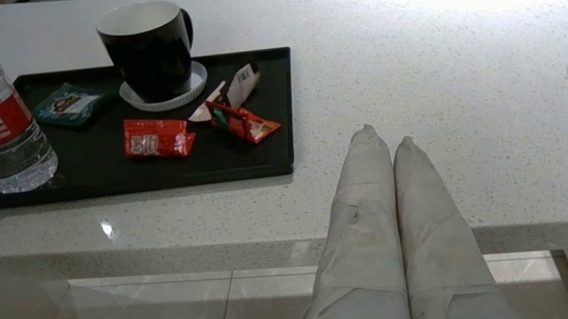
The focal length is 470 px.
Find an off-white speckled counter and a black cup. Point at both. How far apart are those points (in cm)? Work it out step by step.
Off-white speckled counter: pixel (501, 93), depth ≈ 52.2 cm
Black cup: pixel (148, 46), depth ≈ 48.9 cm
Gap across the image ≈ 38.5 cm
Depth gap = 52.2 - 48.9 = 3.3 cm
Total distance = √(gap across the image² + depth gap²) = √(38.5² + 3.3²) = 38.6 cm
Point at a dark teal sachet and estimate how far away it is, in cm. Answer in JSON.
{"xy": [69, 104], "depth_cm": 52.2}
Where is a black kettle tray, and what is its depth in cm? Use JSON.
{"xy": [69, 184], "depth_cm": 44.3}
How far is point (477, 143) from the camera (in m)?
0.465
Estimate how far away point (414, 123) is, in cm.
49.1
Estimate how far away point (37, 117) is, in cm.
50.9
